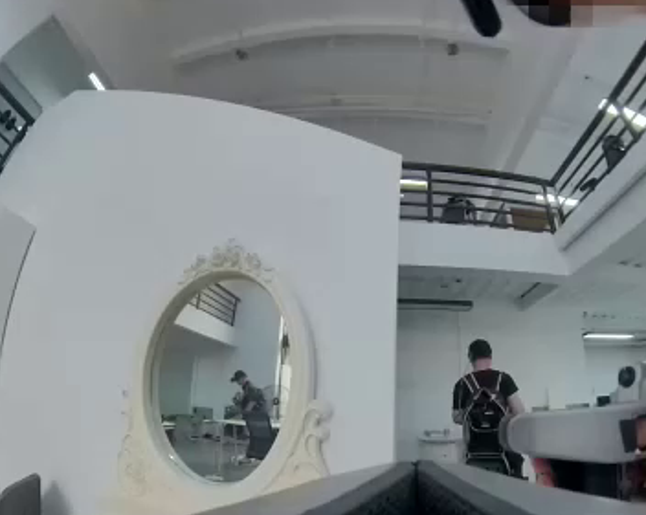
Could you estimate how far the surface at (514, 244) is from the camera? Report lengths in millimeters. 2342 mm
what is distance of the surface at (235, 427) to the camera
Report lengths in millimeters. 670 mm
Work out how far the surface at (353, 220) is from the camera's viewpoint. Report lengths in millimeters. 895 mm
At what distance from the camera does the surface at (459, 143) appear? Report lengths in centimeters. 426.3 cm
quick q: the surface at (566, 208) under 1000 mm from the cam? no
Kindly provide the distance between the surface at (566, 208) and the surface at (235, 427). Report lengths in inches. 149.0 in
